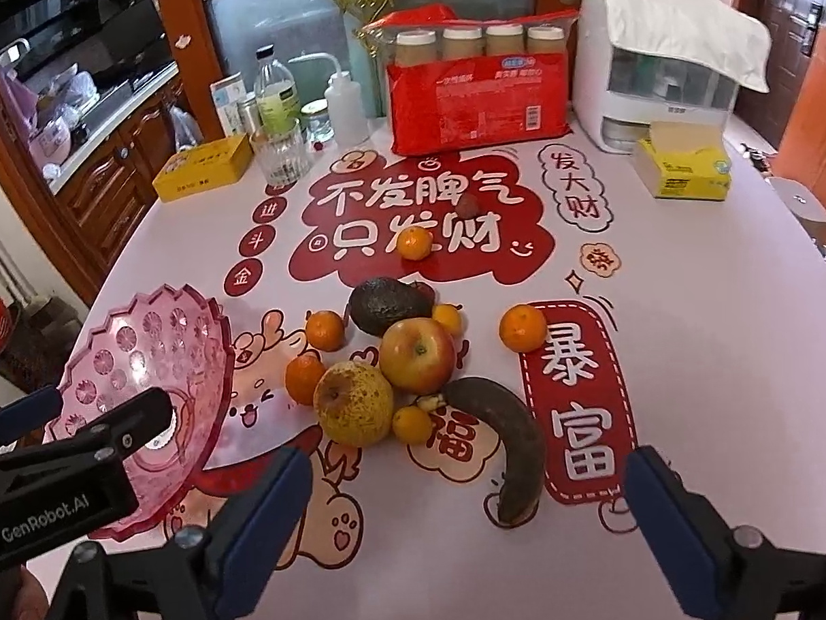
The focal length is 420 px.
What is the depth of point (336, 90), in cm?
57.4
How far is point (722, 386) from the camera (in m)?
0.37
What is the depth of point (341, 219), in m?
0.53
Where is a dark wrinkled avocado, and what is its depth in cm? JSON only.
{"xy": [381, 302], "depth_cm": 38.2}
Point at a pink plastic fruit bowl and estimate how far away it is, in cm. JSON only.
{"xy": [173, 338], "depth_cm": 38.4}
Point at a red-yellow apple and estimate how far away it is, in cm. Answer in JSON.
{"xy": [418, 347], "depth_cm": 34.8}
